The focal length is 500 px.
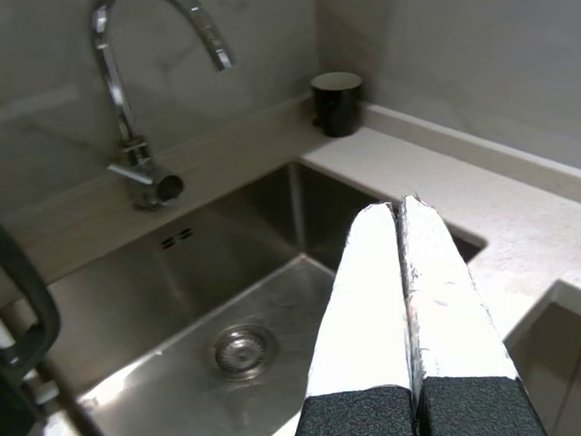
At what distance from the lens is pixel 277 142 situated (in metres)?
0.950

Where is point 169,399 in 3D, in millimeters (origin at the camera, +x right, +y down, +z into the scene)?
(-182, 276, 769)

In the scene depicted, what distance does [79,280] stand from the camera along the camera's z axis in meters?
0.722

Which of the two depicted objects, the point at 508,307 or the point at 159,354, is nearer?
the point at 508,307

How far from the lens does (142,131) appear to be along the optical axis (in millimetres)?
829

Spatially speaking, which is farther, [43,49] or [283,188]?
[283,188]

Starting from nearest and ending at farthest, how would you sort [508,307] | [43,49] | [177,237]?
[508,307], [43,49], [177,237]

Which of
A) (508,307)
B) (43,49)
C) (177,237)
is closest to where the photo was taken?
(508,307)

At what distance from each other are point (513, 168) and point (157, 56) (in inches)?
22.81

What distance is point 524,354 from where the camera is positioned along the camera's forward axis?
678 millimetres

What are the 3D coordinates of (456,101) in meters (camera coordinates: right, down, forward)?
(0.276, -0.194, 0.806)

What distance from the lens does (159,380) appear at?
0.799 meters

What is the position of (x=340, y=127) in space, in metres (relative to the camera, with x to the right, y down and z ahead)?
(0.095, -0.169, 0.934)

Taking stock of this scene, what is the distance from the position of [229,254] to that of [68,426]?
436mm

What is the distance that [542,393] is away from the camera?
69.2cm

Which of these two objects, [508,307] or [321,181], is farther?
[321,181]

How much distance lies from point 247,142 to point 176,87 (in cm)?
16.3

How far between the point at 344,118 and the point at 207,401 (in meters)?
0.542

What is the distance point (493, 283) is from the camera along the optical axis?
1.902ft

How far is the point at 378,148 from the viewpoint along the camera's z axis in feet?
2.945

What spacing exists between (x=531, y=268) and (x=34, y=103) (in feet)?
2.232

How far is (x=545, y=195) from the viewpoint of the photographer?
0.716 meters

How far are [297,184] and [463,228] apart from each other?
349mm
